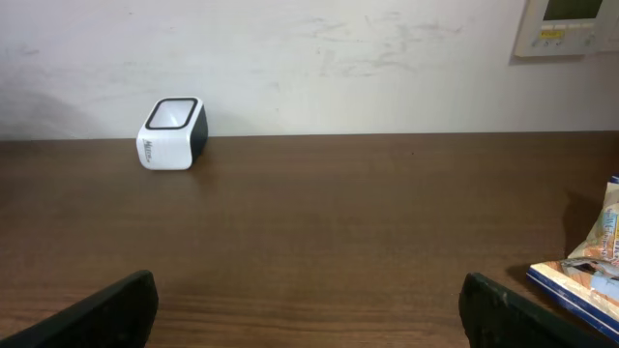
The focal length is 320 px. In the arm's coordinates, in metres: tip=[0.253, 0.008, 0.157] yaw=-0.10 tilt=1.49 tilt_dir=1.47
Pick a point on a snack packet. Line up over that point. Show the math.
Snack packet: pixel (578, 279)
Spot straight below the gripper: below the picture
Gap right in the picture ~ 0.223 m
Gap up in the picture ~ 0.120 m
Picture right, in the arm's axes = (cos(yaw), sin(yaw)) = (cos(-0.10), sin(-0.10)) = (0.995, -0.100)
Picture up, in the arm's axes = (-sin(yaw), cos(yaw)) = (0.100, 0.995)
Move = gap right * picture right + gap up * picture up = 0.223 * (0.995, -0.100) + 0.120 * (0.100, 0.995) = (0.234, 0.097) m
Target = tip + move = (0.253, 0.008) + (0.234, 0.097) = (0.487, 0.105) m
Length of the move = sqrt(0.234**2 + 0.097**2) = 0.253 m
Lined up before moving (within 0.02 m)? 0.253 >= 0.02, so no
